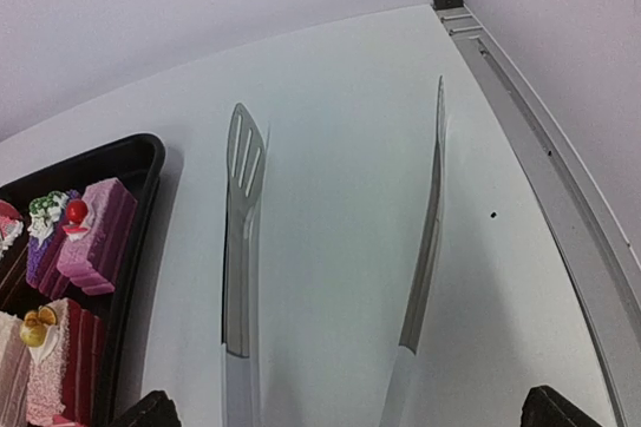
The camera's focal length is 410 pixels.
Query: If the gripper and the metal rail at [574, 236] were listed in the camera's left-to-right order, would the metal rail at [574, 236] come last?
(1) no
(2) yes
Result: (2)
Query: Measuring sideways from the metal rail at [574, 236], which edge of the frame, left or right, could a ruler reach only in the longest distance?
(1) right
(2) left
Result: (2)
